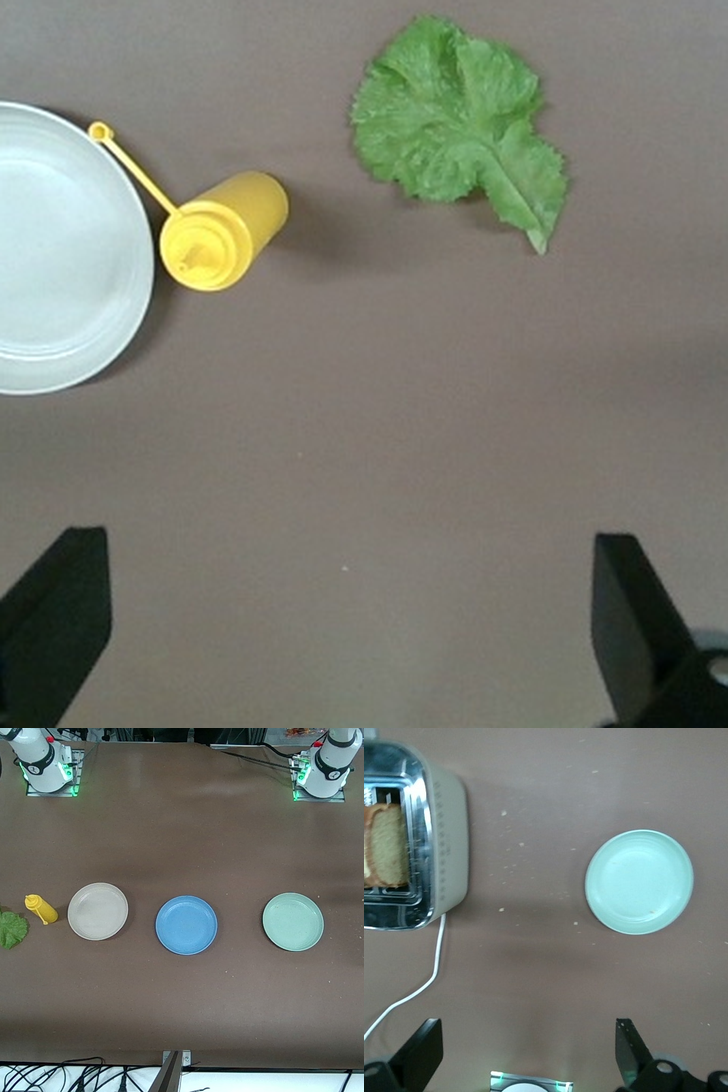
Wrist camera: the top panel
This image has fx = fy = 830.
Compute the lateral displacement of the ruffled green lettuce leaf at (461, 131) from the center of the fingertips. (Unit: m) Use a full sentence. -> I need to move sideways to line up with the ruffled green lettuce leaf at (461, 131), and the move is 0.046 m to the right.
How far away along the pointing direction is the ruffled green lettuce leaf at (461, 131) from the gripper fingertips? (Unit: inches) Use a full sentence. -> Along where the gripper points, the separation between its tips and the ruffled green lettuce leaf at (461, 131) is 15.1 in.
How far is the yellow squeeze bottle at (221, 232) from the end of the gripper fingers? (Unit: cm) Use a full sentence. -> Measured at the fingertips, my distance to the yellow squeeze bottle at (221, 232) is 26.8 cm.
